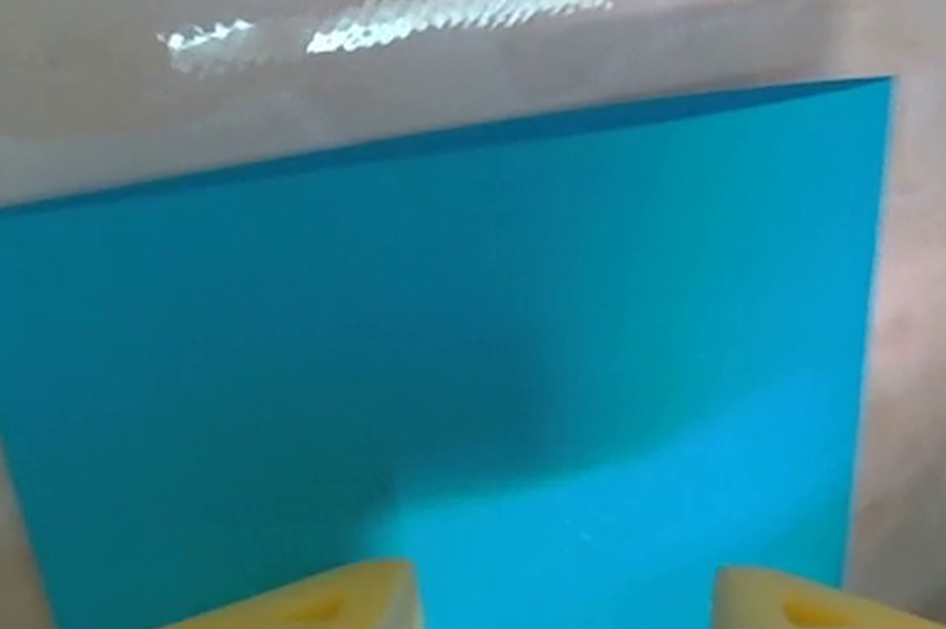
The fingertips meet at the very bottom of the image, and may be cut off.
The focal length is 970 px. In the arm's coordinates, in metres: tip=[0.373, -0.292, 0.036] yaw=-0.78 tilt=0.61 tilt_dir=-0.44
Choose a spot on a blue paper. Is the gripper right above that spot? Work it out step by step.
Blue paper: pixel (534, 357)
Going straight down, the gripper lands at: (485, 532)
Error right in the picture: about 0.006 m
Error up in the picture: about 0.020 m
Picture right, in the arm's axes = (cos(yaw), sin(yaw)) = (cos(-0.78), sin(-0.78)) = (0.711, -0.703)
Picture up, in the arm's axes = (-sin(yaw), cos(yaw)) = (0.703, 0.711)
Move = error right * picture right + error up * picture up = 0.006 * (0.711, -0.703) + 0.020 * (0.703, 0.711) = (0.018, 0.010) m
Target = tip + move = (0.373, -0.292) + (0.018, 0.010) = (0.391, -0.282) m
Distance to move = sqrt(0.018^2 + 0.010^2) = 0.021 m
Lined up (within 0.02 m)? 0.021 >= 0.02, so no
